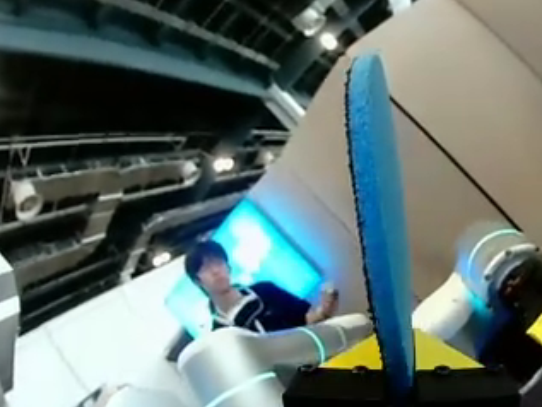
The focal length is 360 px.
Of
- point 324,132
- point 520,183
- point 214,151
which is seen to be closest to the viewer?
point 520,183

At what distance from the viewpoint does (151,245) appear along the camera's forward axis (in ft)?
22.309

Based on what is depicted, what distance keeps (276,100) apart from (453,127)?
5.159m

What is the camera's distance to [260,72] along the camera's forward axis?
627.7 centimetres

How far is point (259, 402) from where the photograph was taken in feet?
1.345

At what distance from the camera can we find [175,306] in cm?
232.7

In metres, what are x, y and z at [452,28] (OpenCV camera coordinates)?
(0.854, -0.911, 1.504)

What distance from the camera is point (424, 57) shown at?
1.508 m

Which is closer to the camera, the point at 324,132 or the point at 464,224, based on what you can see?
the point at 464,224

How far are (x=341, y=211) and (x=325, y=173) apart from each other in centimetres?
24.0

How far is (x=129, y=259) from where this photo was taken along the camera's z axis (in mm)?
6740

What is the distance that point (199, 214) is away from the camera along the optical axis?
6.923 metres

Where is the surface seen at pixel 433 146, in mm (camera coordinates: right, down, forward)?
(715, -261, 1474)

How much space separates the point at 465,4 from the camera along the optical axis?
151.1 centimetres

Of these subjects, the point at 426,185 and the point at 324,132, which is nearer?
the point at 426,185

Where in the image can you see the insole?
(380, 223)

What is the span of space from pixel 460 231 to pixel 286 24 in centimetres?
548.3

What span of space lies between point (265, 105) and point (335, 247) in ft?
15.923
